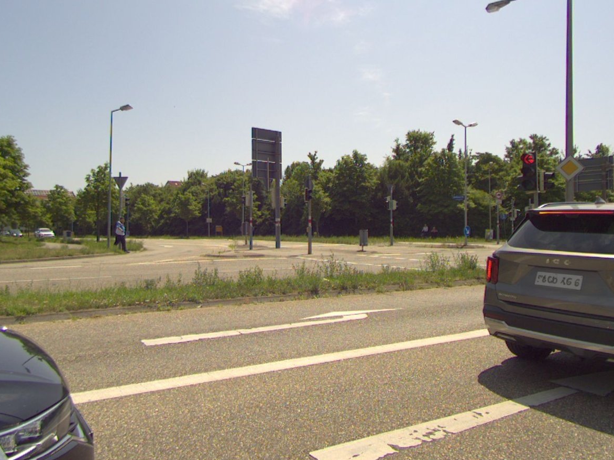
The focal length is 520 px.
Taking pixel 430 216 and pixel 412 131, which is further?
pixel 412 131

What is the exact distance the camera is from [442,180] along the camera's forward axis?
59701 millimetres

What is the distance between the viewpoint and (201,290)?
9075 millimetres

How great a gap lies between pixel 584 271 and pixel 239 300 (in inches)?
220

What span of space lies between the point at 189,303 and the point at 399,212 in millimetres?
55093

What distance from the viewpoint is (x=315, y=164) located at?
2818 inches

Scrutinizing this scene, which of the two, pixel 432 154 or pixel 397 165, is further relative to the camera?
pixel 397 165

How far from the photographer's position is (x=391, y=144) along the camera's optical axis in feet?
228

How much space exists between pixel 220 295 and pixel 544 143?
226 ft

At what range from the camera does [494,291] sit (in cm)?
543

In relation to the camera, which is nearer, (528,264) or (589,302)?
(589,302)

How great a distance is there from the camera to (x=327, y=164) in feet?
256

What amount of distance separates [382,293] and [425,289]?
1266 mm

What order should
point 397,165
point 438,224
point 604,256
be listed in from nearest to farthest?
point 604,256, point 438,224, point 397,165

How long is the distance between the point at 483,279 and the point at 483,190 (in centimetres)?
5874

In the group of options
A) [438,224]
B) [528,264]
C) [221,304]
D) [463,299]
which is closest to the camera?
[528,264]

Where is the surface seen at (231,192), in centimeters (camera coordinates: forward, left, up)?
(6574, 982, 466)

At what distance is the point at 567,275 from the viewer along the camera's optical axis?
4829 mm

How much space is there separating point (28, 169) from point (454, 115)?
30.6 metres

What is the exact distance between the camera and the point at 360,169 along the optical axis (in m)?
62.2

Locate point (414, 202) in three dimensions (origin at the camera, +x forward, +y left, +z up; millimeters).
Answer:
(60231, -11896, 3004)

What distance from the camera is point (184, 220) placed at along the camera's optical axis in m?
73.9

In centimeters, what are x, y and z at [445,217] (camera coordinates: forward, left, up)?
(5915, -1505, 137)
